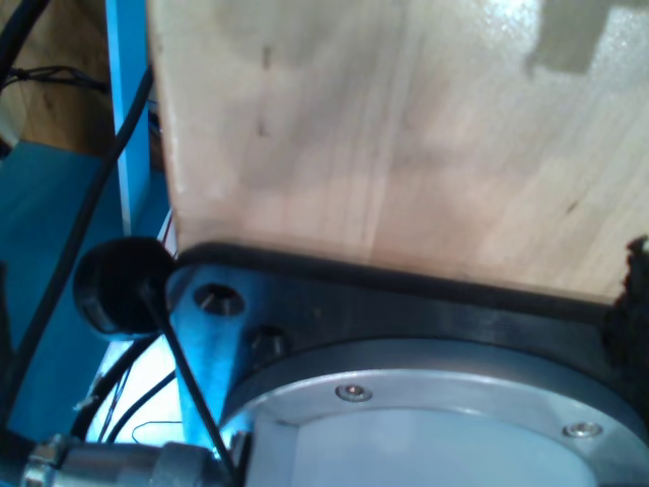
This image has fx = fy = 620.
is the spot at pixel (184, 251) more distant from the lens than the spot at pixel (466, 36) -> yes
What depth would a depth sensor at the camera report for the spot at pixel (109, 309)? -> 15.0 cm
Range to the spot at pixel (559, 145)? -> 10.9 cm
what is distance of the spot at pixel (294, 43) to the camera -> 10.1 cm
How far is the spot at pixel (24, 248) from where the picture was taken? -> 131.5 cm
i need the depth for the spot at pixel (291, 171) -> 12.0 cm
